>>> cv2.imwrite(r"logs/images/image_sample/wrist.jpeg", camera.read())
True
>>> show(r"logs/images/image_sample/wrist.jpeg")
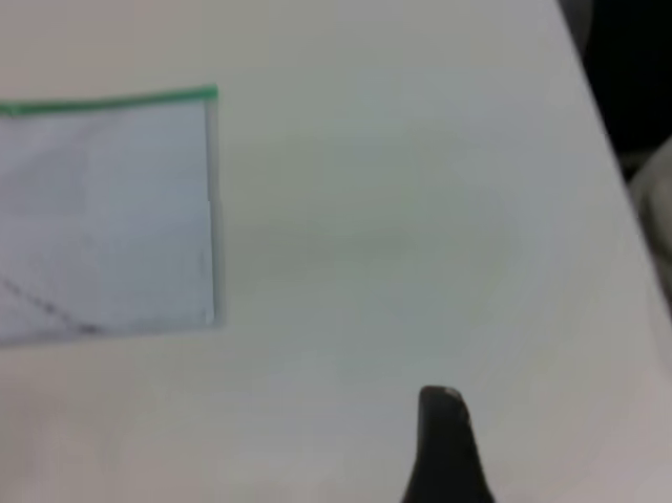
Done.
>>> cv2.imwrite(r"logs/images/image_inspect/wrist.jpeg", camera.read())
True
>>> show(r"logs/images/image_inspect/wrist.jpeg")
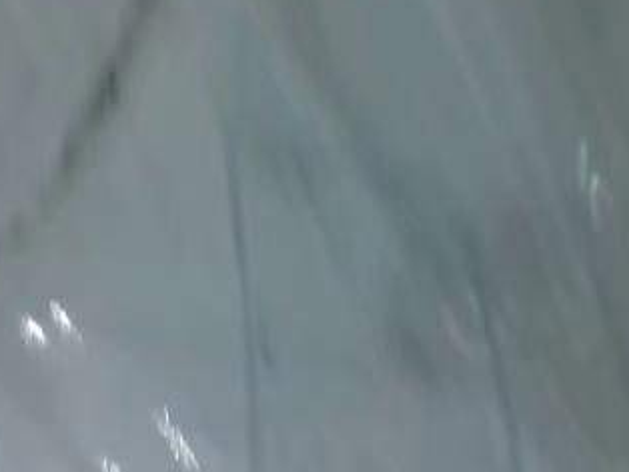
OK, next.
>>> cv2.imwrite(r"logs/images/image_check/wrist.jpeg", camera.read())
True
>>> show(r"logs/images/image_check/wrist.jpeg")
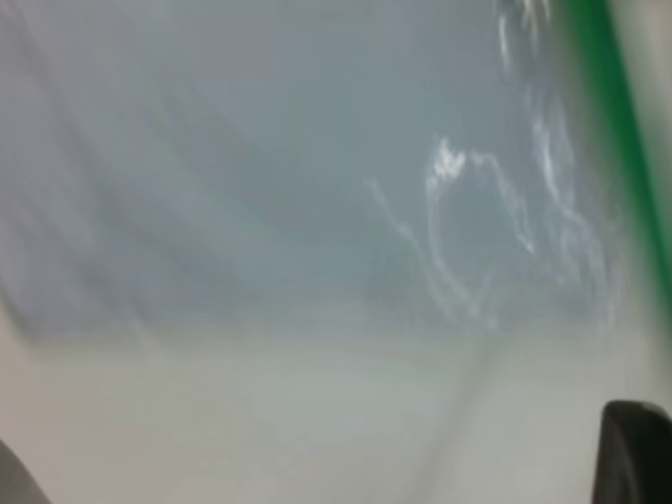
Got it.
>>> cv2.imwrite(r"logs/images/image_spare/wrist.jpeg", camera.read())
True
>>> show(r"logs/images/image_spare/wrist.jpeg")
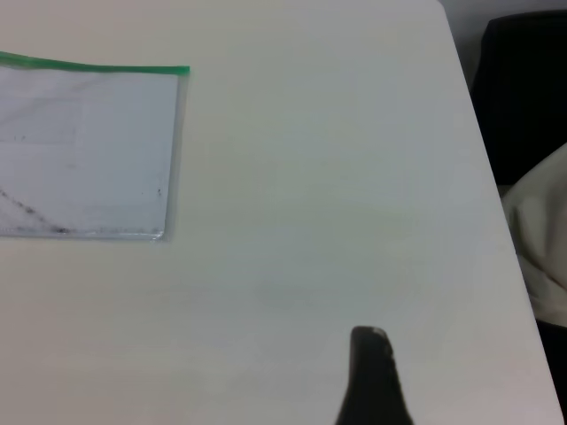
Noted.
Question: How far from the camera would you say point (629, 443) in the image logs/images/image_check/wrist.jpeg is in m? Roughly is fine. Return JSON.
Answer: {"answer_m": 0.11}

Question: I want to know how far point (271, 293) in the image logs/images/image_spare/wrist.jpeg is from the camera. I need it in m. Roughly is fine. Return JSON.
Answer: {"answer_m": 0.50}

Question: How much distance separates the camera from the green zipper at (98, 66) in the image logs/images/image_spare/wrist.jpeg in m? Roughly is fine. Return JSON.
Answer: {"answer_m": 0.64}

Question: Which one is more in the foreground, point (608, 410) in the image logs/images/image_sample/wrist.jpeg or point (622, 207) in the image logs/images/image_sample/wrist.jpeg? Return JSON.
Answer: {"answer": "point (608, 410) in the image logs/images/image_sample/wrist.jpeg"}

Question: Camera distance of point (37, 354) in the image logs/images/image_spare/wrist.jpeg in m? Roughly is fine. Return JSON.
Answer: {"answer_m": 0.46}

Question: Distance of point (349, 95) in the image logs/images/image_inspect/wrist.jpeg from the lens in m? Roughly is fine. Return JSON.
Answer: {"answer_m": 0.26}

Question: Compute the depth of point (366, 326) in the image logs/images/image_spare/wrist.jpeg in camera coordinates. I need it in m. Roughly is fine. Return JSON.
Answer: {"answer_m": 0.49}

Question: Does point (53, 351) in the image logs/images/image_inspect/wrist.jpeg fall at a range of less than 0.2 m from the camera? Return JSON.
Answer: {"answer": false}

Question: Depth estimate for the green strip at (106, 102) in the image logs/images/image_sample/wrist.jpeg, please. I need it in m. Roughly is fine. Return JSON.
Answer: {"answer_m": 0.60}

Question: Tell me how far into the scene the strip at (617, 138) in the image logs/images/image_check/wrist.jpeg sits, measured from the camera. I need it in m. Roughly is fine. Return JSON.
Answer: {"answer_m": 0.23}

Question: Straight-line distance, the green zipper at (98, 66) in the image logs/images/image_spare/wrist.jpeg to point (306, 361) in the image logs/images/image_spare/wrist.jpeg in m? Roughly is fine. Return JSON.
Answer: {"answer_m": 0.42}

